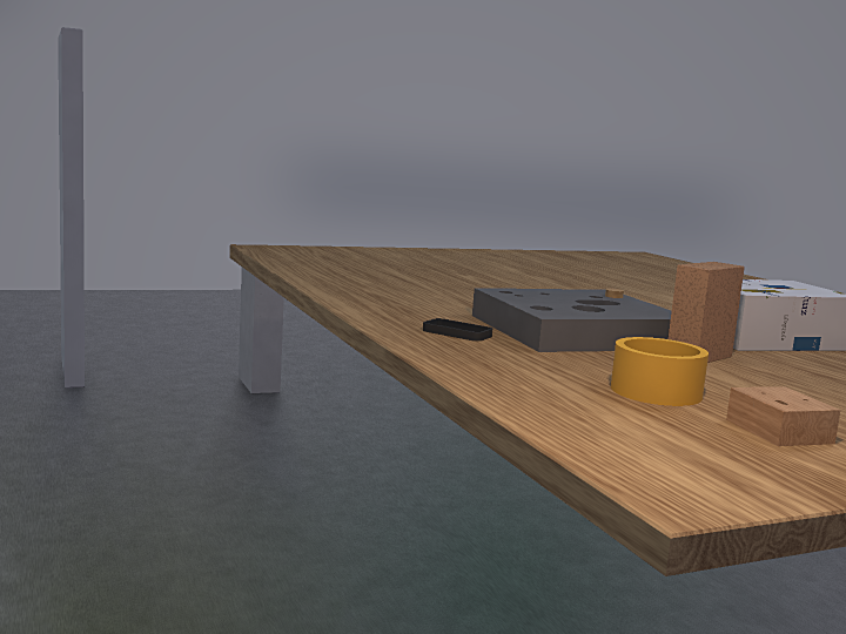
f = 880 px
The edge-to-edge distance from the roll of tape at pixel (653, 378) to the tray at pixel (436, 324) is 21 centimeters.
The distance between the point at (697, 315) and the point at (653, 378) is 21 centimeters.
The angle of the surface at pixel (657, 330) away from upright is 0 degrees.
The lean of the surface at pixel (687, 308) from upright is 0 degrees.
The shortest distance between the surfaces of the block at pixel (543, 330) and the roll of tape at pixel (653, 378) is 13 centimeters.
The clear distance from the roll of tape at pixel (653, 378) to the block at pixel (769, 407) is 5 centimeters.
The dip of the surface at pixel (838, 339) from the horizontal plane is 90 degrees.
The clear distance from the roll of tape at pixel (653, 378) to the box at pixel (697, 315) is 11 centimeters.
